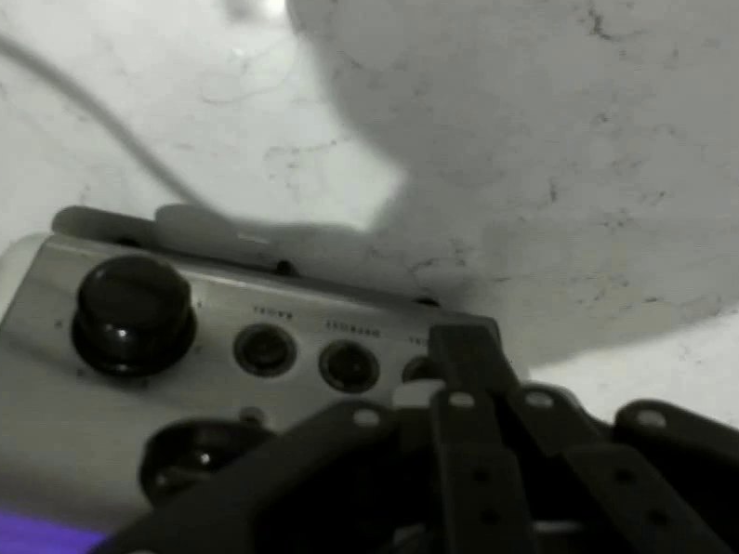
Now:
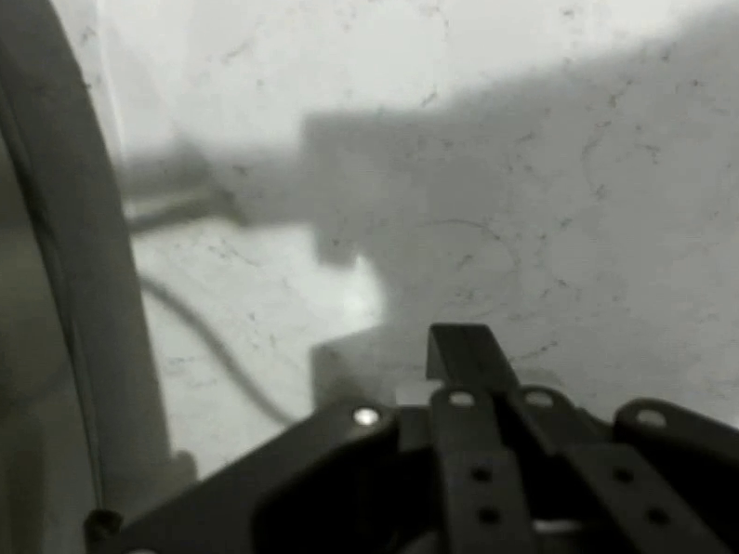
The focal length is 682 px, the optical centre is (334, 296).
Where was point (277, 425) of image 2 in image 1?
[27, 193]
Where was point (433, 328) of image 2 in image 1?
moved
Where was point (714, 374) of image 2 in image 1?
[517, 195]
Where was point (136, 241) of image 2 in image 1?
out of view
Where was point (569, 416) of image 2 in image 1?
on the gripper
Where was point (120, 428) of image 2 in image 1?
out of view
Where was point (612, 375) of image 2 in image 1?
[408, 182]
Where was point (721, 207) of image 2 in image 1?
out of view
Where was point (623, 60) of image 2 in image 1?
out of view
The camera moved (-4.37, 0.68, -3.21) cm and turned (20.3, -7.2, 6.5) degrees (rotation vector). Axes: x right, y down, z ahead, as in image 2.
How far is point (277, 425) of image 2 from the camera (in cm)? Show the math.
Match in image 1: (27, 193)
Lens distortion: small
Corrected for the turn = (27, 193) rotated by (-20.3, 7.2, -6.5) degrees = (125, 466)
Parallax in x = 125 - 277 = -152 px
Pixels from centre = 125 - 334 = -209 px
Depth = (focal length * move right - pixels from centre * move ahead) / parallax = (682 * (-4.37) - (-209) * (-3.21)) / (-152) = (-2980.34 - 670.89) / (-152) = -3651.23 / (-152) = 24.0 cm
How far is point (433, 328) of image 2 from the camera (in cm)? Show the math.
Match in image 1: it moved, so can't triangulate
Depth by eye ~ 16.7 cm
